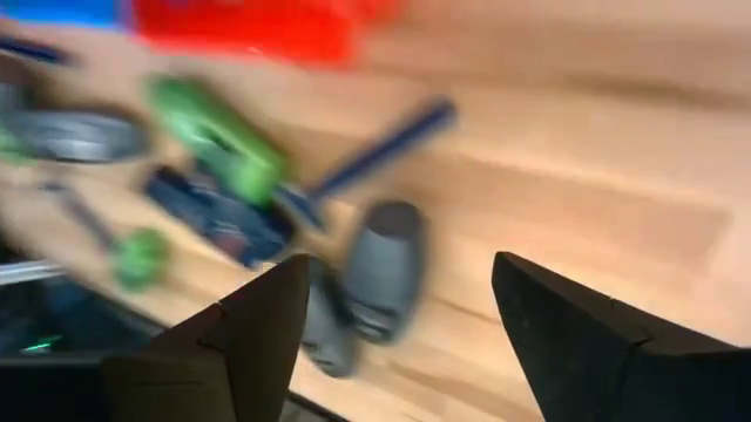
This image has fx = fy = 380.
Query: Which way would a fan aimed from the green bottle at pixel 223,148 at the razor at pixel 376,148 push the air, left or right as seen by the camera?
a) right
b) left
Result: a)
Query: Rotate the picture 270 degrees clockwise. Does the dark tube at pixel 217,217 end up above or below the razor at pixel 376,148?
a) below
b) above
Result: a)
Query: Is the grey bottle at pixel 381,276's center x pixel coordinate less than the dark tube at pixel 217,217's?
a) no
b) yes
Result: a)
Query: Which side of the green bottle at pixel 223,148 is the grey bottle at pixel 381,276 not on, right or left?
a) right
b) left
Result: b)
